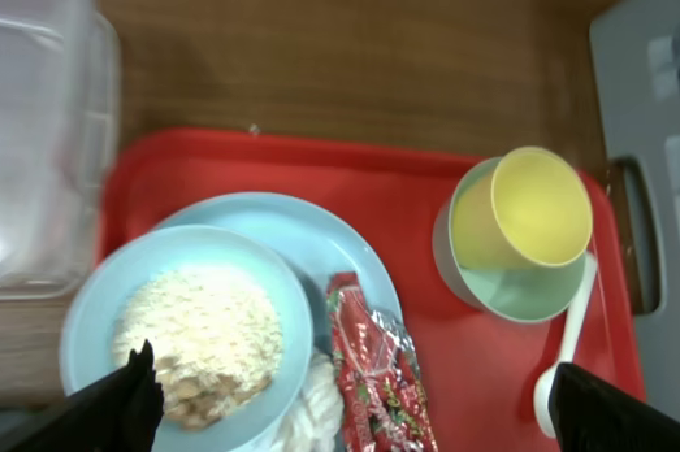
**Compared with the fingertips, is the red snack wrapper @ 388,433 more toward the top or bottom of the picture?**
The red snack wrapper @ 388,433 is closer to the bottom edge than the fingertips.

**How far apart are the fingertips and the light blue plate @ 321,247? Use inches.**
Distance is 7.9 inches.

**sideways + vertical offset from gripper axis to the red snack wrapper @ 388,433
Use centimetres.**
To line the gripper up with the red snack wrapper @ 388,433 in its own frame, it should move 2.1 centimetres to the right and 15.1 centimetres down.

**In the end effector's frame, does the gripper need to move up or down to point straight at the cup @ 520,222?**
In the gripper's frame, the vertical direction toward the cup @ 520,222 is down.

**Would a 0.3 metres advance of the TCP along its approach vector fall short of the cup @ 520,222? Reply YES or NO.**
NO.

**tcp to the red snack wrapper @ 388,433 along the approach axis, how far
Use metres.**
It's 0.108 metres.

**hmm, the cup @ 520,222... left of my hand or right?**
Confirmed: right.

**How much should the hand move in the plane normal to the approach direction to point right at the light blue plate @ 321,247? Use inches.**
The alignment correction needed for the light blue plate @ 321,247 in gripper coordinates is 0.9 inches to the left and 2.5 inches down.

